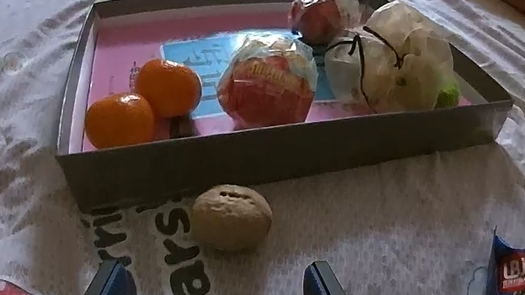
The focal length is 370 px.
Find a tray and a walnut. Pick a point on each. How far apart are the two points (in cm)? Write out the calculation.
Tray: at (285, 152), depth ≈ 18.1 cm
Walnut: at (232, 217), depth ≈ 14.7 cm
Gap across the image ≈ 3.9 cm
Depth gap = 18.1 - 14.7 = 3.4 cm
Straight-line distance = sqrt(gap across the image^2 + depth gap^2) = sqrt(3.9^2 + 3.4^2) = 5.2 cm
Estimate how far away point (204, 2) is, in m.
0.339
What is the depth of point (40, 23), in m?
0.330
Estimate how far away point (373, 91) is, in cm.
20.8
